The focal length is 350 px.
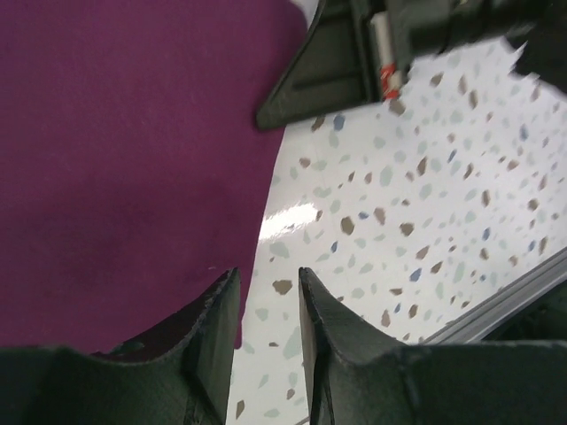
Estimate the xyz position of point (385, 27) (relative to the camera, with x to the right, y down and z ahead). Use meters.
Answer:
(0.057, -0.112, 0.204)

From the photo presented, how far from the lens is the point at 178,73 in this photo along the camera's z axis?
24.2cm

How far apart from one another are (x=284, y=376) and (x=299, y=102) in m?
0.252

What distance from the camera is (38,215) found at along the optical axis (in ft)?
0.703

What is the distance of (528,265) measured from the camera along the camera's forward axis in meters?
0.477

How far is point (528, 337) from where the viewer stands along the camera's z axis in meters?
0.468

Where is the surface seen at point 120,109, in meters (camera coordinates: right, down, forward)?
(-0.113, -0.071, 0.231)

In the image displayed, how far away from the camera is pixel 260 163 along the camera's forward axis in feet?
0.905

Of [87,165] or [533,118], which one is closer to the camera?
[87,165]

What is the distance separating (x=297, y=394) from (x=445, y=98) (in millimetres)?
346

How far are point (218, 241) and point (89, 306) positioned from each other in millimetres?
99

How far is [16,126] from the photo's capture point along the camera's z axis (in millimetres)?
206

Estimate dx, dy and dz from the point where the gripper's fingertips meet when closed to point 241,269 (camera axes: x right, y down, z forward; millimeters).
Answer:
(-31, 20, 136)

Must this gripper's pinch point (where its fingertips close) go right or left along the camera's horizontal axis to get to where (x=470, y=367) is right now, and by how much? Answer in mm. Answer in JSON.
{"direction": "right", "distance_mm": 26}

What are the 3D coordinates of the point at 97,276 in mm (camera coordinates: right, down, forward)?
(-132, 42, 236)

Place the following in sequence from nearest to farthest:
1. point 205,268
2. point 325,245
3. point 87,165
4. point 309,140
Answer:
point 87,165
point 205,268
point 309,140
point 325,245

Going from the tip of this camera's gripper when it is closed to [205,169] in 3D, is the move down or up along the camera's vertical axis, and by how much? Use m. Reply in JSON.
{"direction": "up", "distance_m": 0.058}

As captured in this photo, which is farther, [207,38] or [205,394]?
[207,38]

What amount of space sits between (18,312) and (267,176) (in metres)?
0.191

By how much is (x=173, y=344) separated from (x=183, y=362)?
0.011m

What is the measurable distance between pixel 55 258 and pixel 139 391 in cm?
21.8

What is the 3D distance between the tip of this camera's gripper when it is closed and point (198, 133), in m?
0.146

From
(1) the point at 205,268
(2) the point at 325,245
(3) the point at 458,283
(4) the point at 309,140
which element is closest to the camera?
(1) the point at 205,268

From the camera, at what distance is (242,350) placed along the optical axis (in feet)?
1.012

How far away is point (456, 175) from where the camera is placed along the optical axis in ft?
1.296

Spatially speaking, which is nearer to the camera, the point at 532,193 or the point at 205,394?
the point at 205,394

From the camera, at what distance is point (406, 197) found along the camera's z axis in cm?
36.7
